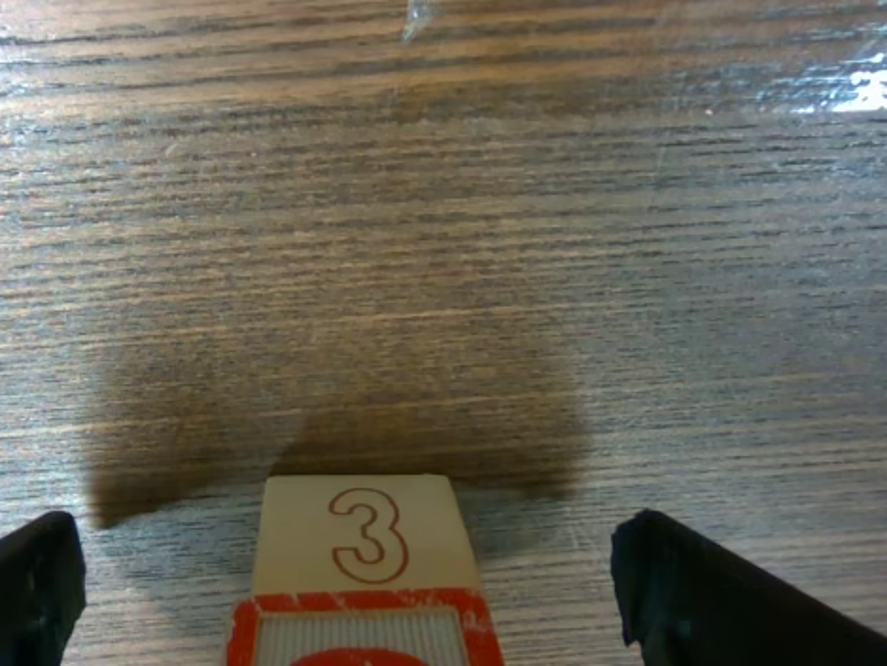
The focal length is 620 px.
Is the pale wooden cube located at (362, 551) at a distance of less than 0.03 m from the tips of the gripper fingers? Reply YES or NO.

YES.

